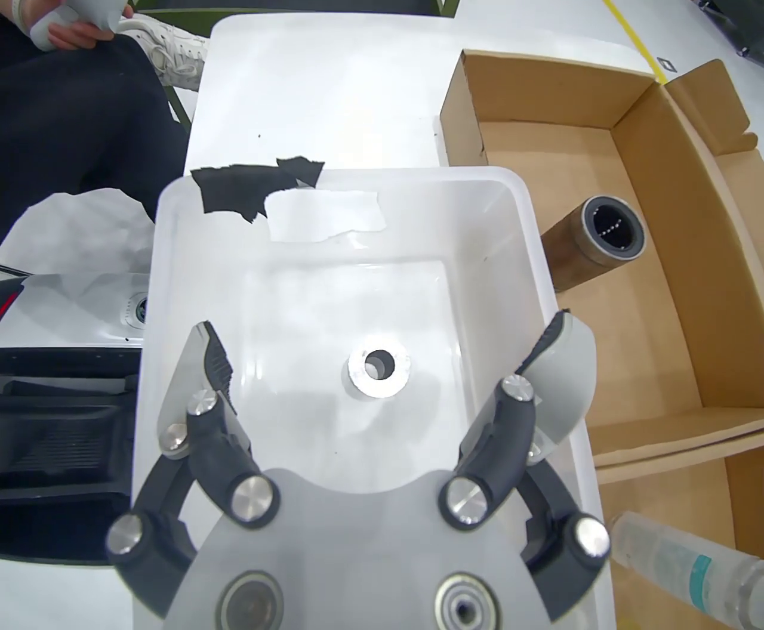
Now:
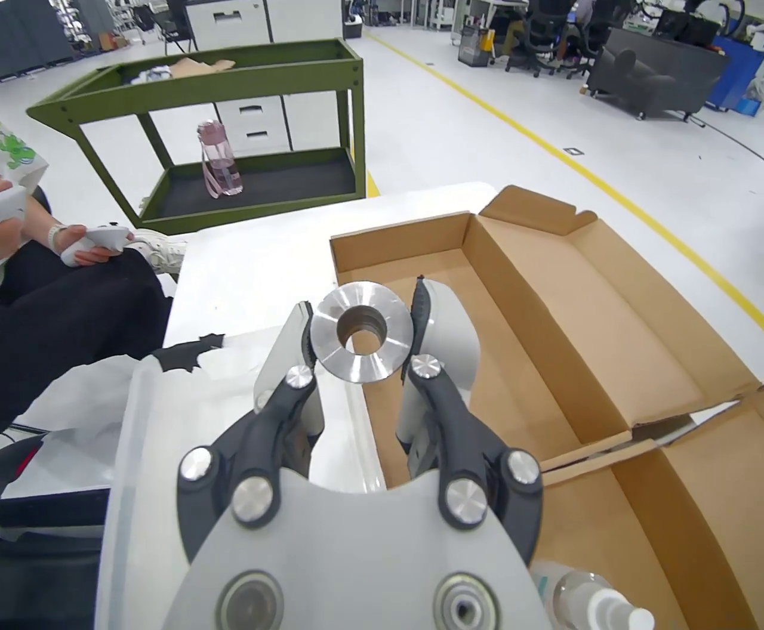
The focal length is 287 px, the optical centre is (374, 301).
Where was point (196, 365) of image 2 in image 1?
[261, 211]
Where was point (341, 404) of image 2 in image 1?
[442, 307]
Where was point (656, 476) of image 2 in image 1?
out of view
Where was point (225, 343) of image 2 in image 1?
[320, 181]
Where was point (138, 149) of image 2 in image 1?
out of view
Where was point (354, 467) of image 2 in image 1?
[456, 387]
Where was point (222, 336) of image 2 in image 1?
[319, 166]
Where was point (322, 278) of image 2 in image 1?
[417, 126]
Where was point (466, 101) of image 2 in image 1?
out of view
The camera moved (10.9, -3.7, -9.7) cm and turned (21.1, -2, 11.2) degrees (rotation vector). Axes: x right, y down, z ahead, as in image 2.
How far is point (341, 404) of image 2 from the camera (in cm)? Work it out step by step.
Same point in image 1: (442, 307)
Lens distortion: small
Without the rotation = (442, 307) rotated by (-21.1, 2, -11.2) degrees = (469, 402)
Disparity in x = 469 - 341 = 128 px
Pixels from centre = 469 - 374 = 95 px
Depth = (focal length * move right - pixels from centre * move ahead) / disparity = (287 * 10.9 - 95 * (-9.7)) / 128 = (3128.3 - (-921.5)) / 128 = 4049.8 / 128 = 31.6 cm
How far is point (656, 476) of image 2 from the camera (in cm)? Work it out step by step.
Same point in image 1: out of view, so can't triangulate
Estimated depth ≈ 21.3 cm
